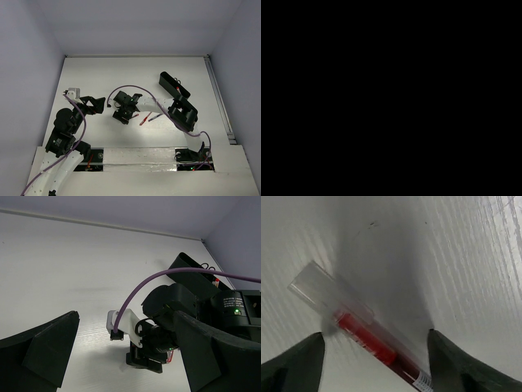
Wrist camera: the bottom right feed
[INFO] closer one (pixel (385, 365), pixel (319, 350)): Pixel (319, 350).
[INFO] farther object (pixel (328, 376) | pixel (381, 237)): Pixel (328, 376).
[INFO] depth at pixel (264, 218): 126 millimeters.
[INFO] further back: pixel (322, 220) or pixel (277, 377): Pixel (322, 220).
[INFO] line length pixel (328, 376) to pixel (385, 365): 35 millimeters.
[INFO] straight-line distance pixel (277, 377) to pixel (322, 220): 71 millimeters.
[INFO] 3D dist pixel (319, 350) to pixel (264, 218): 65 millimeters.
